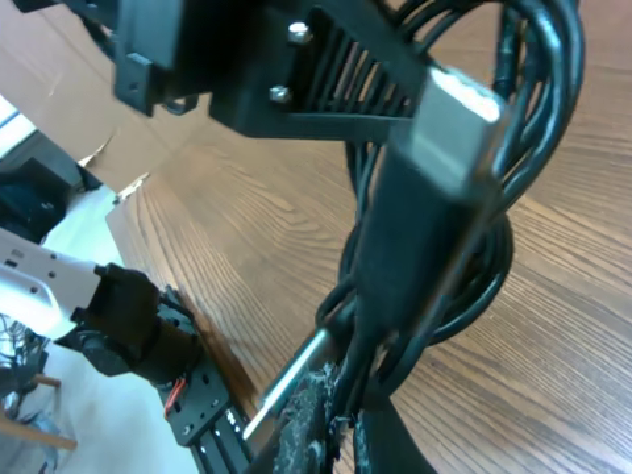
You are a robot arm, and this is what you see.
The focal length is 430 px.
A robot ignoring depth compares the image sizes of the silver-tipped plug at (462,99) and the black clamp at (186,382). Would it underestimate or overestimate the true size of the black clamp at (186,382) relative to the silver-tipped plug at (462,99)? underestimate
Lowering the maximum range of a depth filter until one of the black clamp at (186,382) or the silver-tipped plug at (462,99) is dropped, which goes first? the black clamp
Suppose a grasp at the current spot misses the black clamp at (186,382). Seen from the camera, which side of the empty grasp is the black clamp at (186,382) on, left or right? left
Facing the same way as the lens, would the silver-tipped plug at (462,99) be off to your left or right? right
If a scanner swept across the photo starting from its left edge, which would it reach first, the black clamp at (186,382) or the silver-tipped plug at (462,99)? the black clamp
Scanning upward from the bottom edge of the image, which of the black clamp at (186,382) or the silver-tipped plug at (462,99) do you hit first? the black clamp
